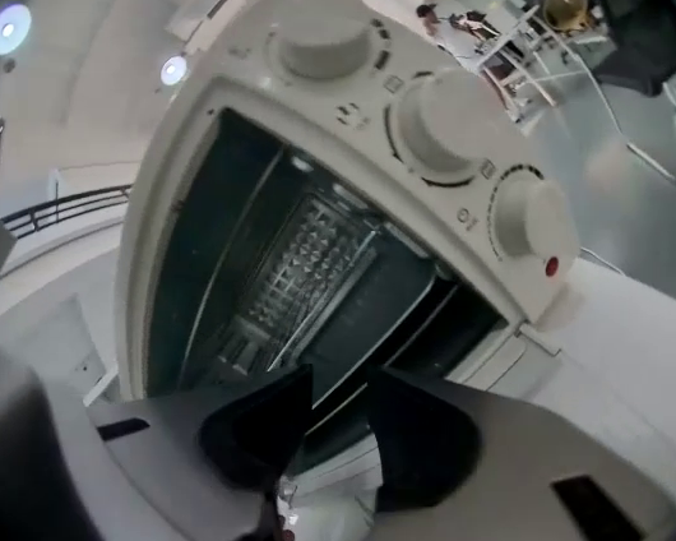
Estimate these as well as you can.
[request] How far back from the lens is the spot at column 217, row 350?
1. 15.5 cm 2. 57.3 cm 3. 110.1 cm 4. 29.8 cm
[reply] 4. 29.8 cm
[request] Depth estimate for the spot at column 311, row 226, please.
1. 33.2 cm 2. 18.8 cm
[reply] 1. 33.2 cm
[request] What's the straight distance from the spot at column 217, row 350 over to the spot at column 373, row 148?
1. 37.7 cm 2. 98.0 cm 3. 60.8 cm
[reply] 1. 37.7 cm
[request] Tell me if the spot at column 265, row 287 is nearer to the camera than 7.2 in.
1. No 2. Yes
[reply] 1. No
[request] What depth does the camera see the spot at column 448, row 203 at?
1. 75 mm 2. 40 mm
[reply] 1. 75 mm
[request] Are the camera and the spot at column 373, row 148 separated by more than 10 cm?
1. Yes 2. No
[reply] 2. No
